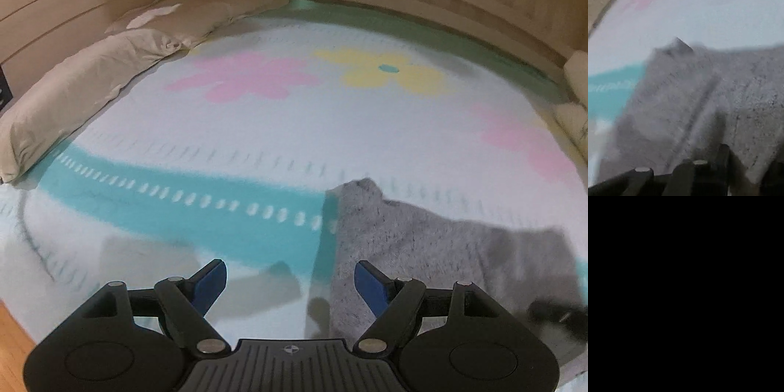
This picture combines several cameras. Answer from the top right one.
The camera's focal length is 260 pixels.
- Distance, the surface at <673, 40> to the surface at <629, 189> in centimetres? Number only.
= 33.6
- Distance, the surface at <725, 1> to the surface at <607, 32> in centimetres? Number only.
= 39.3
- Distance, the surface at <632, 183> to the surface at <606, 190> in centimetres? Number only.
= 1.0
